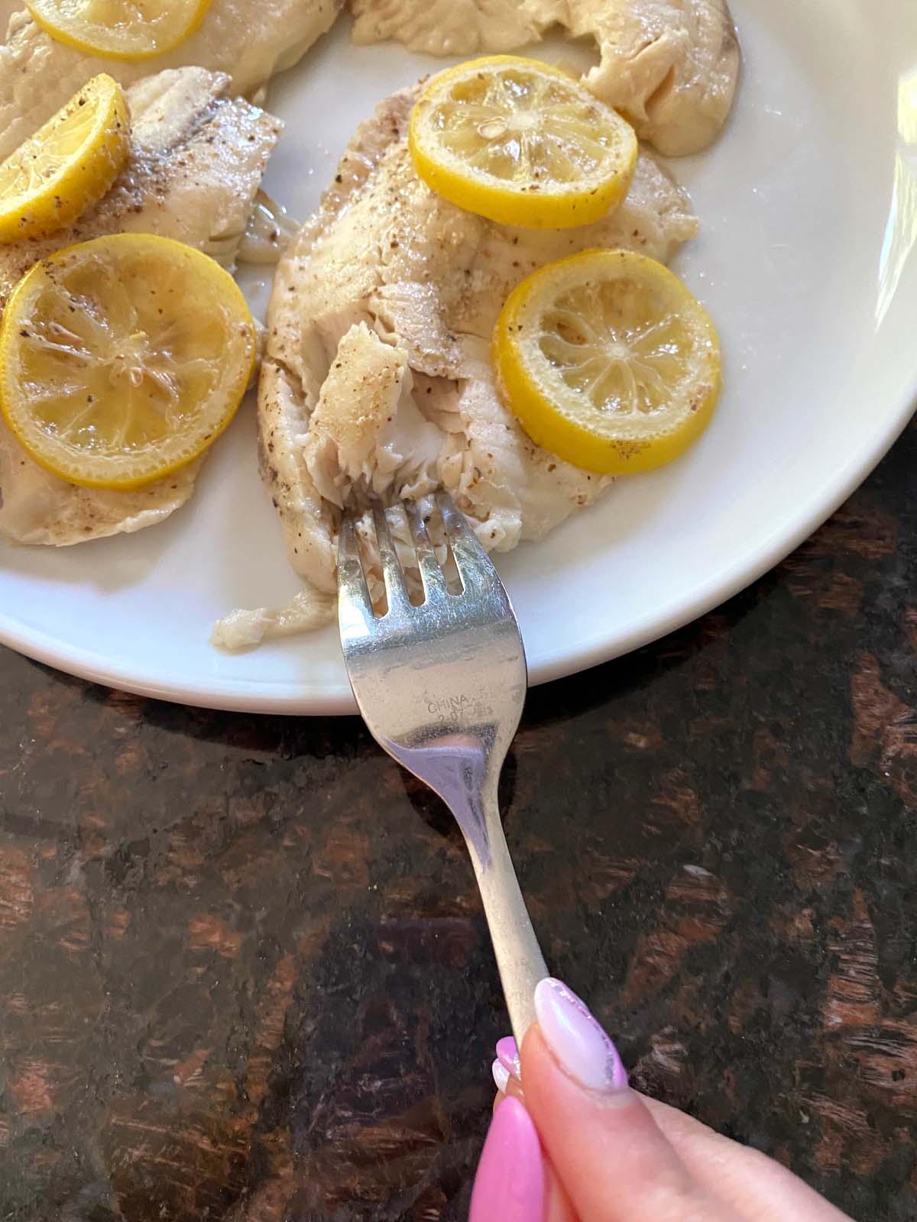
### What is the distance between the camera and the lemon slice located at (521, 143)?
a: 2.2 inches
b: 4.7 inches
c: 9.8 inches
c

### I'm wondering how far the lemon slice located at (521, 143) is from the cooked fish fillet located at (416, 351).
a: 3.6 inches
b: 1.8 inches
b

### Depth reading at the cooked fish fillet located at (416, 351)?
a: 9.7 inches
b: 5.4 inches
a

